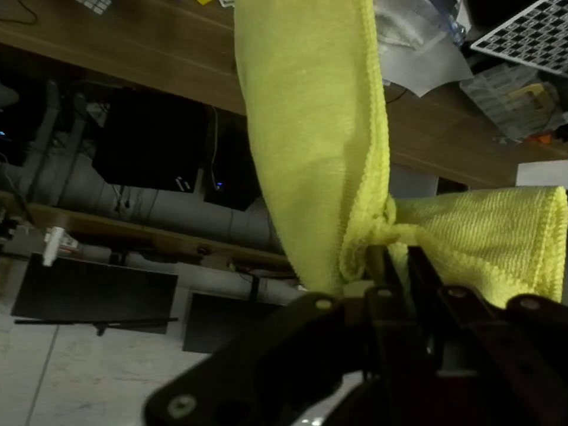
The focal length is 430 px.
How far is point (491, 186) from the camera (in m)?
1.569
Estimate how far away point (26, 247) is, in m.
2.460
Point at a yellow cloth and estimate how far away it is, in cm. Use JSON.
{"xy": [488, 232], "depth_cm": 16.6}
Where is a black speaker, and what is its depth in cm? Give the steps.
Position in the image: (148, 151)
Edge pixels: (103, 131), (201, 152)
Apparent size = √((201 - 103)² + (152 - 131)²) = 100 px
True size ≈ 51.7 cm
Distance from the camera = focal length · true size / apparent size = 430 · 51.7 / 100 = 222.3 cm
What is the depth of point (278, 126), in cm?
18.5
